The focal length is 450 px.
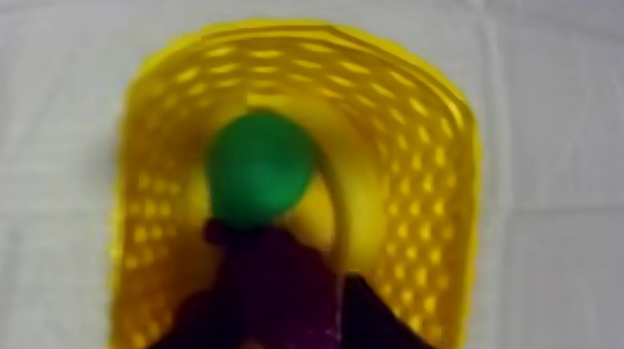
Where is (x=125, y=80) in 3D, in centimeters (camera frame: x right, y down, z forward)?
(-13.0, -6.7, 29.0)

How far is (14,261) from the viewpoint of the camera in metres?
0.265

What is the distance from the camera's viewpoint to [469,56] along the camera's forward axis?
34.2cm

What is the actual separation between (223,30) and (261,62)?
3.5 cm

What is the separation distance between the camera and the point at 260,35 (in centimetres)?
20.0

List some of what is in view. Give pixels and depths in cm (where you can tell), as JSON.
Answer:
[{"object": "grapes", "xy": [276, 262]}, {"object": "green fruit", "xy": [261, 168], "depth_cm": 24.4}, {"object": "basket", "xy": [421, 88], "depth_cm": 23.1}]

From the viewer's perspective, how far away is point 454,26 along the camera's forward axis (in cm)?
34.2

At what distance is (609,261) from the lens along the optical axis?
14.17 inches

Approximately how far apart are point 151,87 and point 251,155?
2.89 inches

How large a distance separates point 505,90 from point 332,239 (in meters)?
0.192

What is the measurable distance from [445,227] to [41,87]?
0.952 feet

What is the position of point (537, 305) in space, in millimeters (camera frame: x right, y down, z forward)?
(195, 111, 340)

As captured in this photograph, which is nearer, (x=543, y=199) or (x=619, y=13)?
(x=543, y=199)

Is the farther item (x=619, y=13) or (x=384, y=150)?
(x=619, y=13)

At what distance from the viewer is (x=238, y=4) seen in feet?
1.010

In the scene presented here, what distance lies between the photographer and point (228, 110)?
0.254 meters

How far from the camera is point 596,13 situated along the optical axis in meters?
0.379
